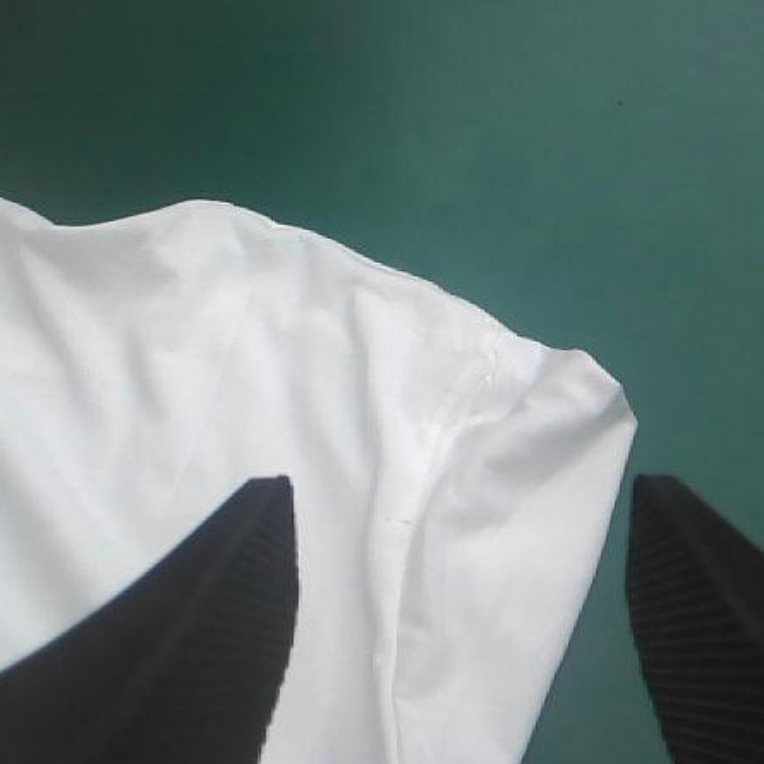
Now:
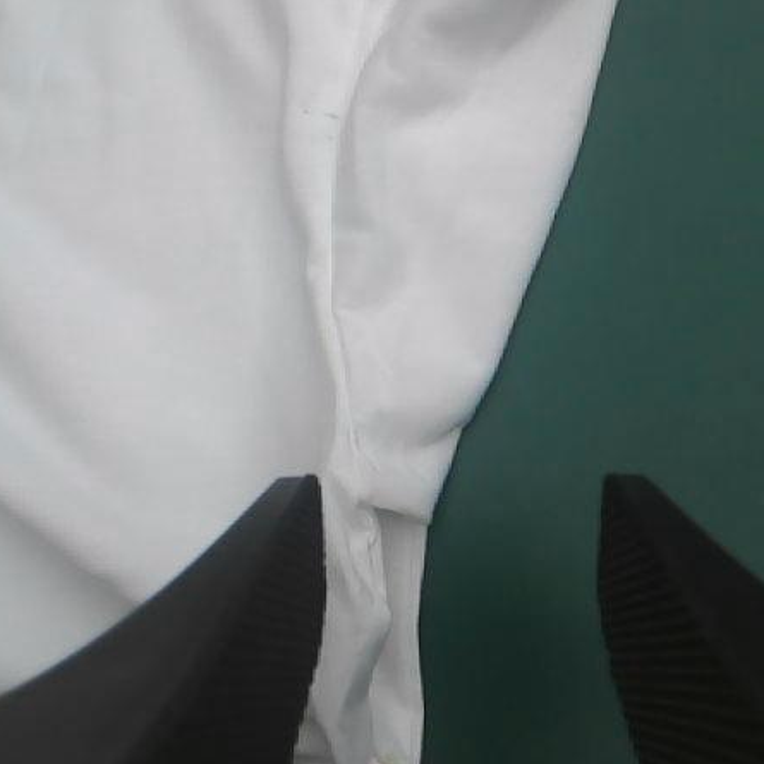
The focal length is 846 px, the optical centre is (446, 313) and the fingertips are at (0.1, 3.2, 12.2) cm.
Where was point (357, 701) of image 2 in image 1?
out of view
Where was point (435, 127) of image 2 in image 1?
[485, 543]
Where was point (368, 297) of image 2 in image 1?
[421, 688]
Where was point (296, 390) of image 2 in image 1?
[353, 763]
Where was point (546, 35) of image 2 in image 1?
[575, 470]
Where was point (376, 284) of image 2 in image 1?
[429, 676]
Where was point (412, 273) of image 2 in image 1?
[459, 668]
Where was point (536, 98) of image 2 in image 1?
[564, 523]
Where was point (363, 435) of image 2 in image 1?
out of view
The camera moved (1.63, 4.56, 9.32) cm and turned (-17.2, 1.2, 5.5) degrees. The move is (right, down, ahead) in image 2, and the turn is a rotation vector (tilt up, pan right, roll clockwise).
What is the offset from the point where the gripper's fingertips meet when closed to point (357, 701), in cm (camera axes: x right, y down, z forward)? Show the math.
Same point in image 1: out of view, so can't triangulate
Depth by eye: about 21.4 cm
Right of the camera = (x - centre x) * depth / focal length = (357 - 446) * 21.4 / 846 = -2.3 cm
Down from the camera = (y - centre y) * depth / focal length = (701 - 313) * 21.4 / 846 = 9.8 cm
From the fingertips = (right, down, depth) - fingertips = (-2.3, 9.8, 21.4) - (0.1, 3.2, 12.2) = (-2.4, 6.6, 9.2) cm
Would the fingertips close on that exact spot? no
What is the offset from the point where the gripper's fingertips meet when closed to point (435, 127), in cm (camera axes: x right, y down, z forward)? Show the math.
Same point in image 1: (485, 543)
Lens distortion: small
Corrected for the turn = (485, 543) rotated by (17.2, -1.2, -5.5) degrees = (475, 280)
Shift in y = 280 - 127 = 153 px
Pixels from centre = 280 - 313 = -33 px
Depth = (focal length * move down - pixels from centre * move ahead) / shift = (846 * 4.56 - (-33) * 9.32) / 153 = (3857.76 - (-307.56)) / 153 = 4165.32 / 153 = 27.2 cm
Right of the camera = (x - centre x) * depth / focal length = (435 - 446) * 27.2 / 846 = -0.4 cm
Down from the camera = (y - centre y) * depth / focal length = (127 - 313) * 27.2 / 846 = -6.0 cm
From the fingertips = (right, down, depth) - fingertips = (-0.4, -6.0, 27.2) - (0.1, 3.2, 12.2) = (-0.5, -9.2, 15.0) cm
Would the fingertips close on that exact spot? no
